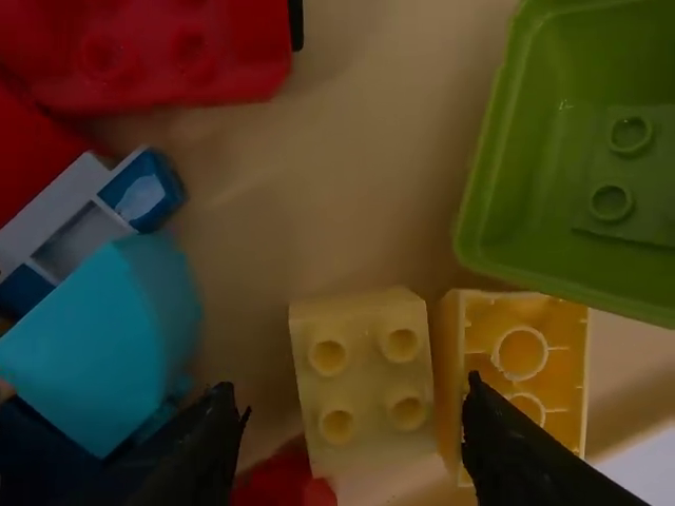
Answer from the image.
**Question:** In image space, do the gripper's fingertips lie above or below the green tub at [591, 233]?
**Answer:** below

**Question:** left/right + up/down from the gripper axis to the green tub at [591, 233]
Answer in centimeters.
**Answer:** 6.2 to the right, 3.2 up

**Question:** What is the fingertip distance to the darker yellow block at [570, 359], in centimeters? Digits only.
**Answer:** 5.7

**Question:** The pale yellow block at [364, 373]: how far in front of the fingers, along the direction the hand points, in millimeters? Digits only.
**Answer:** 6

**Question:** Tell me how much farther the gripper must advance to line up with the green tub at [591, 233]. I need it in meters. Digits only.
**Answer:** 0.026

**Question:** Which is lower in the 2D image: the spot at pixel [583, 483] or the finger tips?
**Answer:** the spot at pixel [583, 483]

